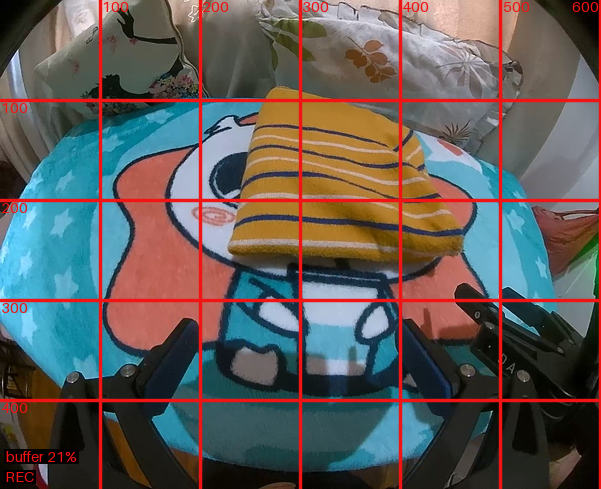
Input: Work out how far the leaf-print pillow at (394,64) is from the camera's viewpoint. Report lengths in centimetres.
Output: 24.2
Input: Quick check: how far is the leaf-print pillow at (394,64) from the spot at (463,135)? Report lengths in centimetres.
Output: 21.9
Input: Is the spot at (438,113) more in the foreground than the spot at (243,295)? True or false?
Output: False
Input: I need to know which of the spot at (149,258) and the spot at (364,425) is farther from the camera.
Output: spot at (149,258)
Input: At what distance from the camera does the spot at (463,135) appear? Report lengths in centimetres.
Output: 33.6
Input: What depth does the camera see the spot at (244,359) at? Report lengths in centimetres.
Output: 16.7
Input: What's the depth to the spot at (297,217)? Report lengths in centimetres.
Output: 18.5
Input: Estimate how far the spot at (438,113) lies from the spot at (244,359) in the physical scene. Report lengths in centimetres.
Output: 46.3
